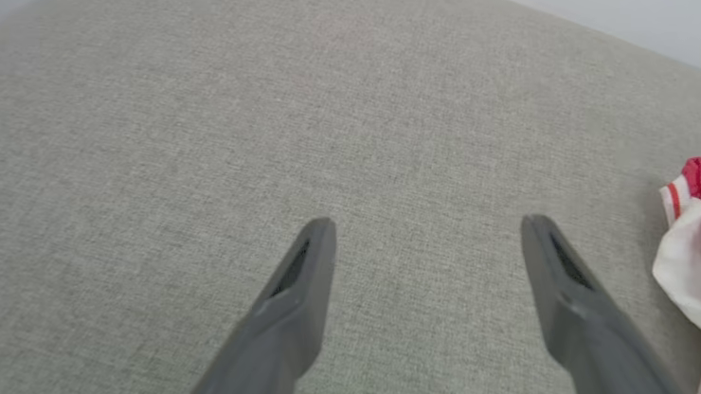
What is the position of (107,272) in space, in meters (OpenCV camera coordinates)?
(-0.093, 0.029, 0.200)

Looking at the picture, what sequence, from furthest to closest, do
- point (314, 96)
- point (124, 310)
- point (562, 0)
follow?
point (562, 0) > point (314, 96) > point (124, 310)

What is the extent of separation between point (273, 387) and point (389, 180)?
0.16 meters

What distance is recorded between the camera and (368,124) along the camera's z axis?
25.0 centimetres

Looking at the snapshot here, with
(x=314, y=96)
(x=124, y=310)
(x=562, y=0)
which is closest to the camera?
(x=124, y=310)

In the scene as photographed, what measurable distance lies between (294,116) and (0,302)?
14.0cm

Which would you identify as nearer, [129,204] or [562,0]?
[129,204]

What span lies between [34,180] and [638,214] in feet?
0.94

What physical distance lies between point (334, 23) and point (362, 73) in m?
0.06

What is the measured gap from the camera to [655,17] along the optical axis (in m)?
0.51

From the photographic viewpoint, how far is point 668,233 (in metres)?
0.20

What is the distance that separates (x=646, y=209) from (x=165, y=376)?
23.1 centimetres

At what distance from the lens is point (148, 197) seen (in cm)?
21.9

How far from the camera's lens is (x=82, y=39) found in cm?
29.0

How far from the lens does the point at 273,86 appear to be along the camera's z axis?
0.27 metres

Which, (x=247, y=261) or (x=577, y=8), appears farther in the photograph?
(x=577, y=8)

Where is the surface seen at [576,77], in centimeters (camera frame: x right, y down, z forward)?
(15.3, -8.1, 29.0)

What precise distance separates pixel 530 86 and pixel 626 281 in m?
0.14

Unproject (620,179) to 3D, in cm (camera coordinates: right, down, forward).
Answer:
(14.8, -0.9, 23.5)

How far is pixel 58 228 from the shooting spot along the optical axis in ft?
0.69

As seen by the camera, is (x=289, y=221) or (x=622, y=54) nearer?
(x=289, y=221)

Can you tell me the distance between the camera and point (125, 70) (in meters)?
0.27

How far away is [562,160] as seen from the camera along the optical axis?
0.24 meters
